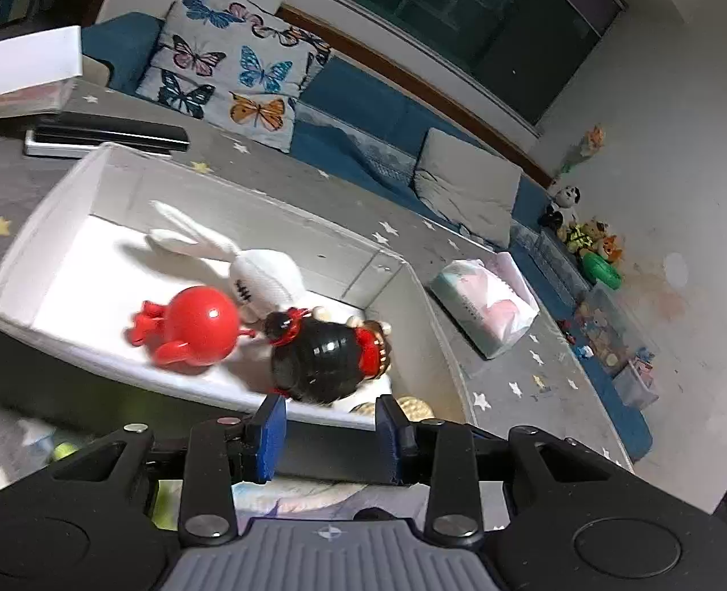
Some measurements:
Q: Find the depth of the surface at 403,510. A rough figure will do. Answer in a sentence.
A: The surface at 403,510 has a depth from the camera of 271 millimetres.
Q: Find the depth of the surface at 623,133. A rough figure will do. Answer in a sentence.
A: The surface at 623,133 has a depth from the camera of 2211 millimetres.
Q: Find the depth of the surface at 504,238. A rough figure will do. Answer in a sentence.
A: The surface at 504,238 has a depth from the camera of 2149 millimetres.
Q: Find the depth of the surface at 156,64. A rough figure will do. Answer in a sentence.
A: The surface at 156,64 has a depth from the camera of 1243 millimetres.
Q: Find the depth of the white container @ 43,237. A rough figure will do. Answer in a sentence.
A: The white container @ 43,237 has a depth from the camera of 183 millimetres.
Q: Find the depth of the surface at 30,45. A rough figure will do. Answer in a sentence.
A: The surface at 30,45 has a depth from the camera of 258 millimetres.
